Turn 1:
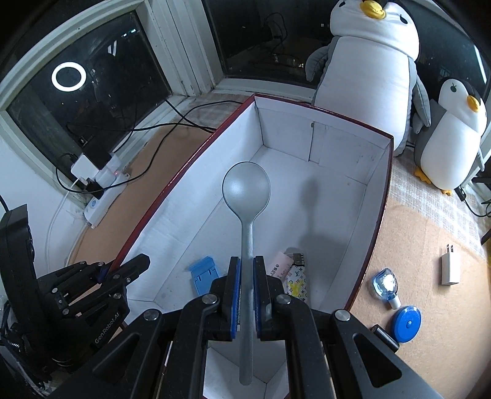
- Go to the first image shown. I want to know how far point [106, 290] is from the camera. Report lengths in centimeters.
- 11.6 centimetres
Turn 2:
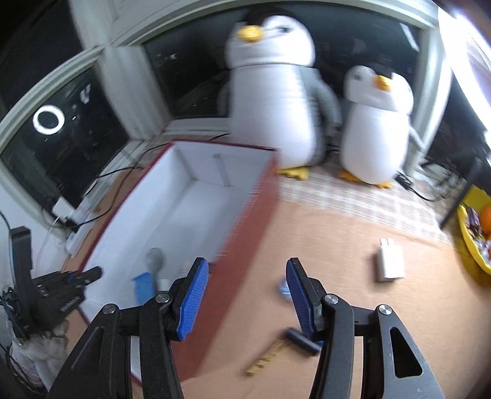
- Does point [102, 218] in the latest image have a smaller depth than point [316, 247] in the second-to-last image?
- Nope
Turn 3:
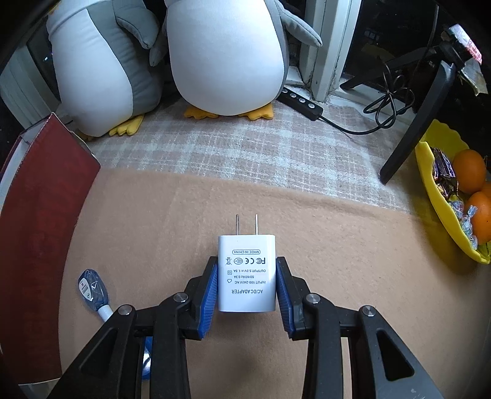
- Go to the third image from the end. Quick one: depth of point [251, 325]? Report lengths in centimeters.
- 10.0 centimetres
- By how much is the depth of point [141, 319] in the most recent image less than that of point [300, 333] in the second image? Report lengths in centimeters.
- 12.4 centimetres
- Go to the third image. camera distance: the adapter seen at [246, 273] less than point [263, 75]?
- Yep
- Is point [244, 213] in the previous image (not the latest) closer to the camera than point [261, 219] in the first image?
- Yep
